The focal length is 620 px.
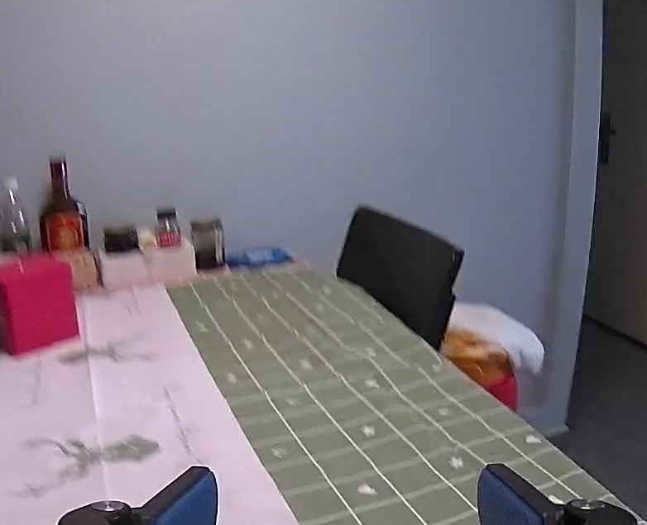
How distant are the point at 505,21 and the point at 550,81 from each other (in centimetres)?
21.1

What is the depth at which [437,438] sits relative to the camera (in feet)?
2.01

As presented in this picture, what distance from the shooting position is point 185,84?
121.0 centimetres

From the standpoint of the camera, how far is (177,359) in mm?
812

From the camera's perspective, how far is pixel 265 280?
1.17 metres

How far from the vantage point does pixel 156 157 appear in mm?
1220

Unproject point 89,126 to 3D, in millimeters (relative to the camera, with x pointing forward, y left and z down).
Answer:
(1155, 466, -281)

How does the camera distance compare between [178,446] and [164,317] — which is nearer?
[178,446]

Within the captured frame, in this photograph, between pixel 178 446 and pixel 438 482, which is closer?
pixel 438 482

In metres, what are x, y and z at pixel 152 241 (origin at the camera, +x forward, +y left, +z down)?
(1.176, 0.333, -0.044)

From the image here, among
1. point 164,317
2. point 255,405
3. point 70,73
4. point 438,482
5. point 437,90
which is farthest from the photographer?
point 437,90

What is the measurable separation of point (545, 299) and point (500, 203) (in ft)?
1.11

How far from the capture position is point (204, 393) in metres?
0.72

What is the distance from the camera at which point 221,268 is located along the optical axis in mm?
1249

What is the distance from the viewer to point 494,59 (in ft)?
4.77

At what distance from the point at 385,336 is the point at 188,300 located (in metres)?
0.37

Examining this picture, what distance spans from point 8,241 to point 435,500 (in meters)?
0.97

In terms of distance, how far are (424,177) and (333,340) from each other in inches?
27.70

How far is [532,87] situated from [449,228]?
0.45m

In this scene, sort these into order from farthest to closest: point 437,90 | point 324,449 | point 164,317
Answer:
1. point 437,90
2. point 164,317
3. point 324,449

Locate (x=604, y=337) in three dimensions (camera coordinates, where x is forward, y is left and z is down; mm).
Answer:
(2765, -1364, 343)

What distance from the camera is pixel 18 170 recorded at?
111.7 centimetres

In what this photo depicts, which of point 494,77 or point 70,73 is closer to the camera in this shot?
point 70,73
